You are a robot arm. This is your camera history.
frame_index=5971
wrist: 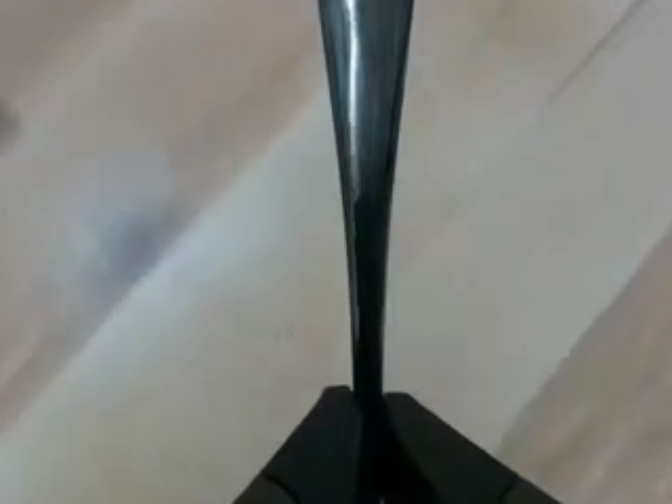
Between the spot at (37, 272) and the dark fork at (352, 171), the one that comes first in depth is the dark fork at (352, 171).
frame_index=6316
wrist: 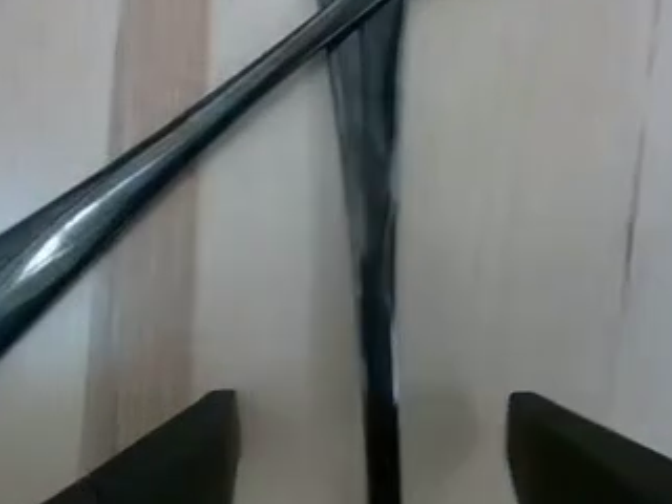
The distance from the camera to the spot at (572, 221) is four inches.
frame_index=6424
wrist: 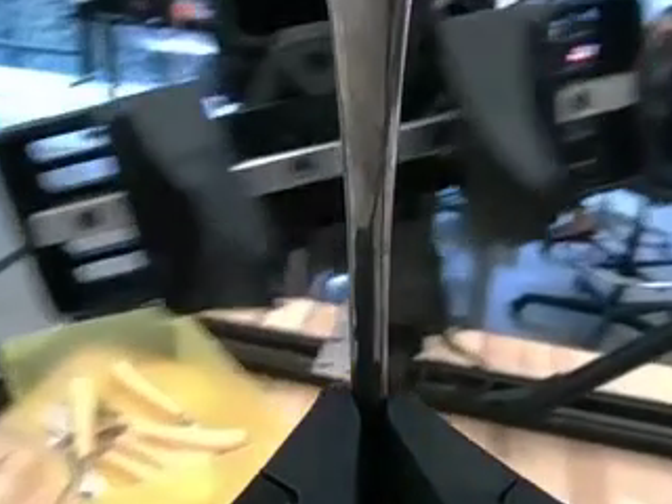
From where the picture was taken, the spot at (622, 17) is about eight inches away.
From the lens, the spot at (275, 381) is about twenty-nine inches away.
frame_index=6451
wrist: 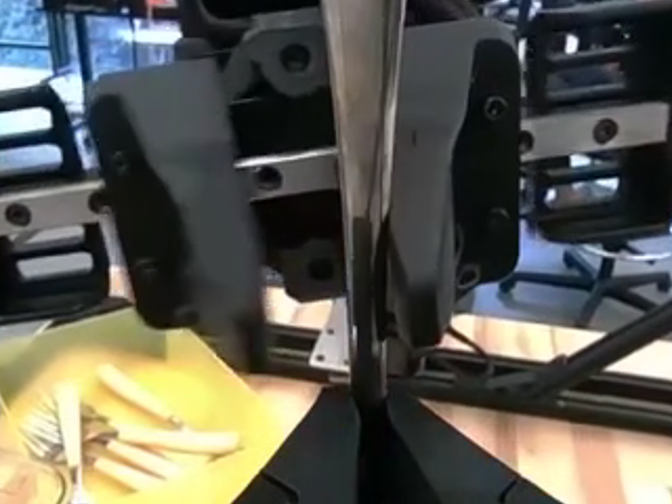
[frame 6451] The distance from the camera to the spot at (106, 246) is seven inches.
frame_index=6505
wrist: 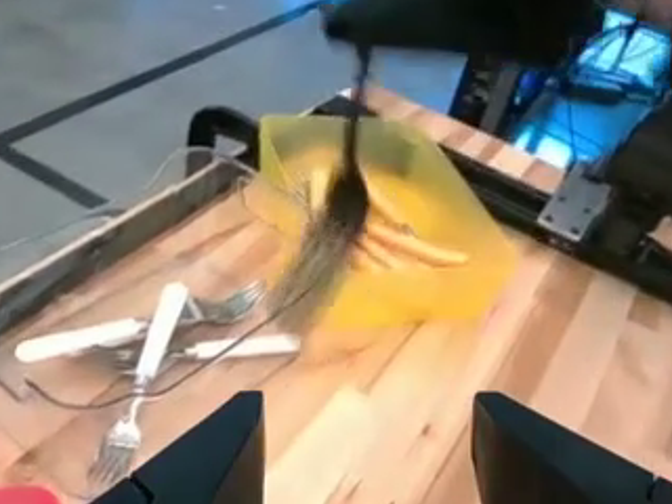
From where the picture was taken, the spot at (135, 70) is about one hundred eight inches away.
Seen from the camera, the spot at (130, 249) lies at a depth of twenty-four inches.
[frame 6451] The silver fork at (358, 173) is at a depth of four inches.
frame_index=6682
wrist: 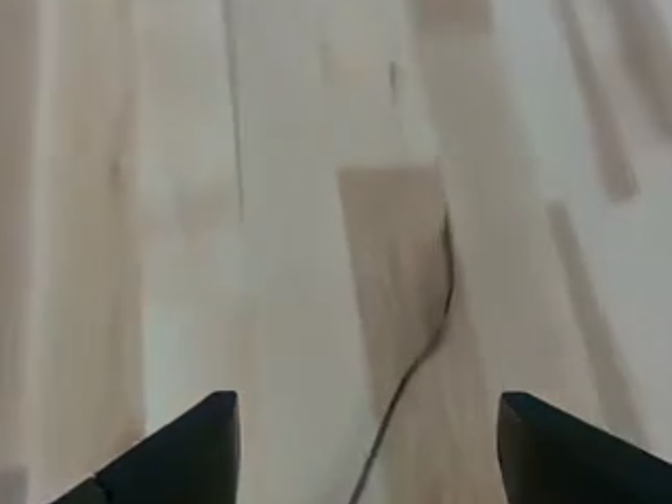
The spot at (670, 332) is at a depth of twelve inches.
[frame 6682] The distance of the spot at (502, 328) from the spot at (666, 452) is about three inches.
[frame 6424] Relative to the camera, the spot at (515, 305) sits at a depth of one hundred ten inches.
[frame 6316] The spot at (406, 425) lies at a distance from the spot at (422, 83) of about two inches.
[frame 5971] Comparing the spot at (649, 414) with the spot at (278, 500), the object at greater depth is the spot at (649, 414).
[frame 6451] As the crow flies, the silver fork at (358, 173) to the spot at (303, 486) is two inches.
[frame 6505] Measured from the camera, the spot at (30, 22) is one hundred fourteen inches away.
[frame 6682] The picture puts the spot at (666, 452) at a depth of eleven inches.
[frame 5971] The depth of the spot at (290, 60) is seven inches.
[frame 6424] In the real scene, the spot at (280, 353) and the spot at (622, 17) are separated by twenty-five inches, point to point.
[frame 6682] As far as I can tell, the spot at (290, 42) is thirteen inches from the camera.
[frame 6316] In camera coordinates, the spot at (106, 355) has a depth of four inches.
